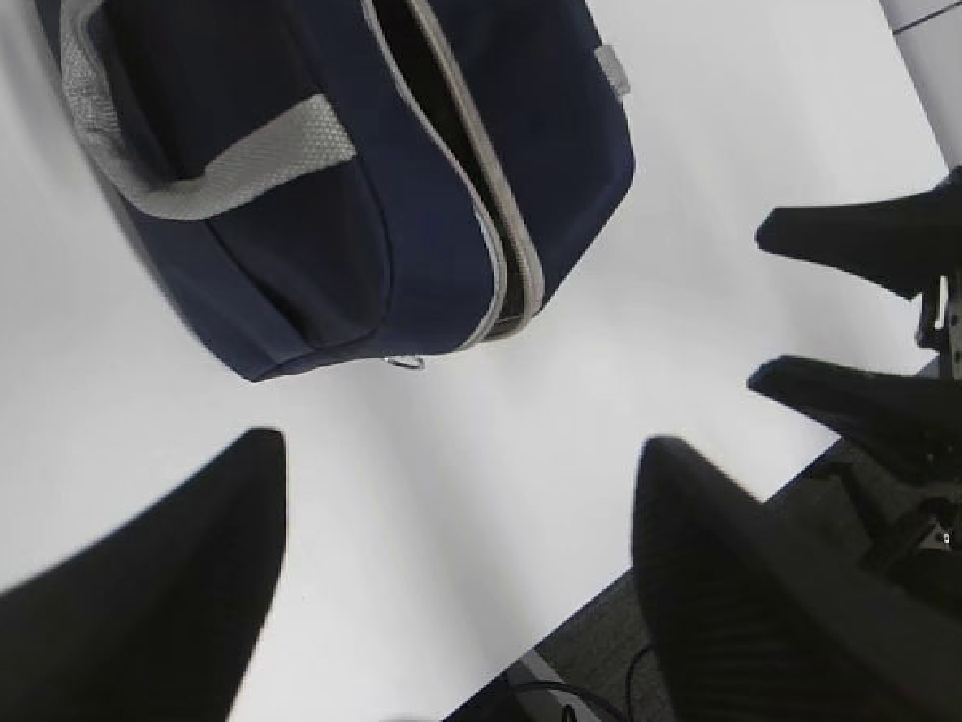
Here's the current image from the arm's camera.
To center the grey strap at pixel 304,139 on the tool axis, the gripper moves 4.3 cm to the left and 4.1 cm up.
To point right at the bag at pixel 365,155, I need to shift 2.7 cm to the left and 3.7 cm up.
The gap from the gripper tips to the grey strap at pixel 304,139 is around 12.5 cm.
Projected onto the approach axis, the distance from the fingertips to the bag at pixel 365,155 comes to 10.9 cm.
